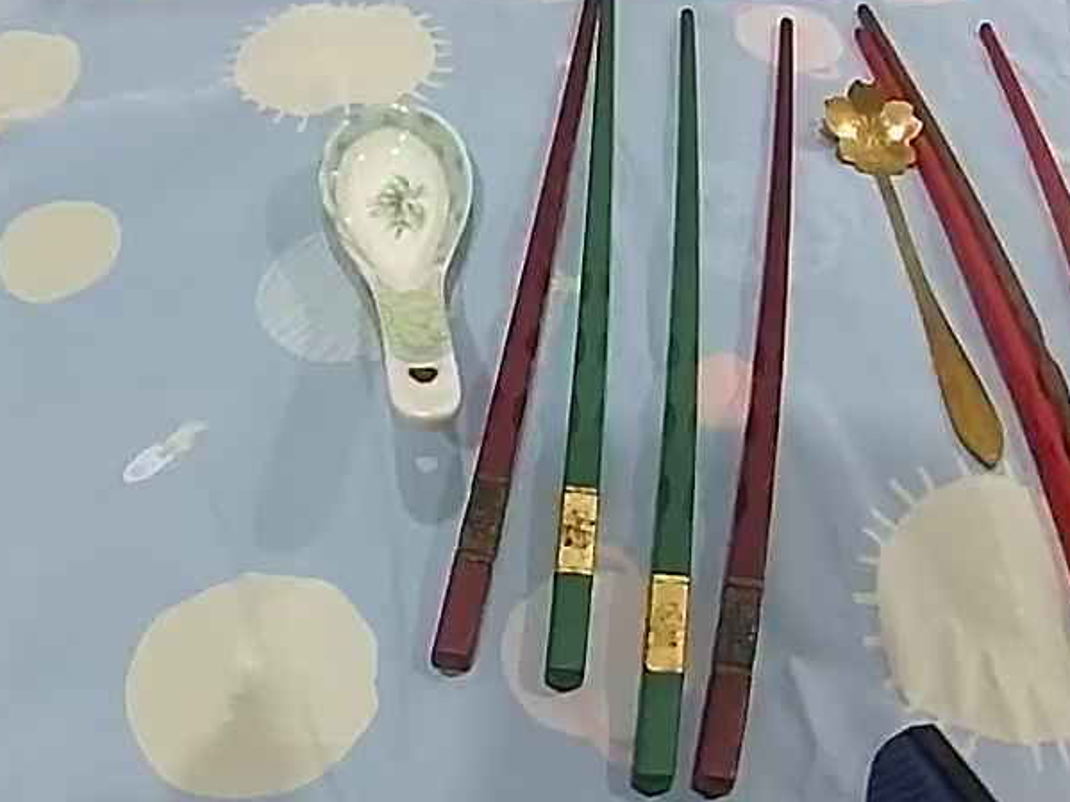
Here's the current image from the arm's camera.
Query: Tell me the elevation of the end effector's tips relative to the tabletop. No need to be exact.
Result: ~5 cm
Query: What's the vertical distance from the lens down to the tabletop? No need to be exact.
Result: ~18 cm
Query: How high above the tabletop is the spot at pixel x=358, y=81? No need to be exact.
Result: ~0 cm
